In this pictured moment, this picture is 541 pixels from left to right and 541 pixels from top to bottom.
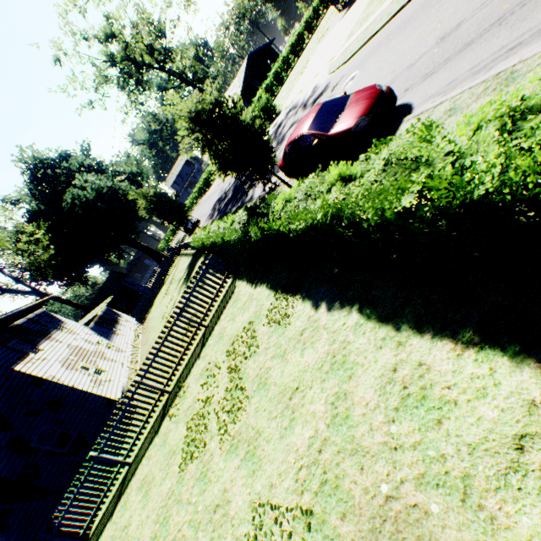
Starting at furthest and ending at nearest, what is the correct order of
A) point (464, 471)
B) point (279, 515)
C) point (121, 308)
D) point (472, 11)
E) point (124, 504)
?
point (121, 308), point (124, 504), point (472, 11), point (279, 515), point (464, 471)

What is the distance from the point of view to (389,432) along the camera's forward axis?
3.59 m

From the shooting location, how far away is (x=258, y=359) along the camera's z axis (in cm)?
718

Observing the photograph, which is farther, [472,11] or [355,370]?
[472,11]

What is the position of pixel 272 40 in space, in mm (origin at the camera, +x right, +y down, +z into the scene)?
(373, -40486, 47719)

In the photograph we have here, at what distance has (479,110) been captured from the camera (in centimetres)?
266

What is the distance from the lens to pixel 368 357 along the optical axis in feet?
14.5

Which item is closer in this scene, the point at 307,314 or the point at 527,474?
the point at 527,474

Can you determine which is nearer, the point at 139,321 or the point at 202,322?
the point at 202,322

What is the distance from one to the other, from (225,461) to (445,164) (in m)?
6.97

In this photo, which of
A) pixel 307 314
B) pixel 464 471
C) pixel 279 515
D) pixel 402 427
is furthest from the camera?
pixel 307 314

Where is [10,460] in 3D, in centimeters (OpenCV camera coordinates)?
(-1226, 895, 1276)

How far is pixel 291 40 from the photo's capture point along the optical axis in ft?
137

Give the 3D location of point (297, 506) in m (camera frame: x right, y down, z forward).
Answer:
(0.40, 3.59, 4.11)

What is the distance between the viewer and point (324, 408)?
464cm

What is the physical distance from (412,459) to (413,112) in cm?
775

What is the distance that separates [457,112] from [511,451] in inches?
235

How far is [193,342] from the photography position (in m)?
12.1

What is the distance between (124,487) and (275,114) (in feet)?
104

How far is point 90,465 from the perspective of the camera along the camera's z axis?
10656 mm

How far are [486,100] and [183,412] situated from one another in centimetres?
1158

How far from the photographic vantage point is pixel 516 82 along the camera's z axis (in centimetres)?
468

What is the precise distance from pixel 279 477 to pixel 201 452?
11.1 feet
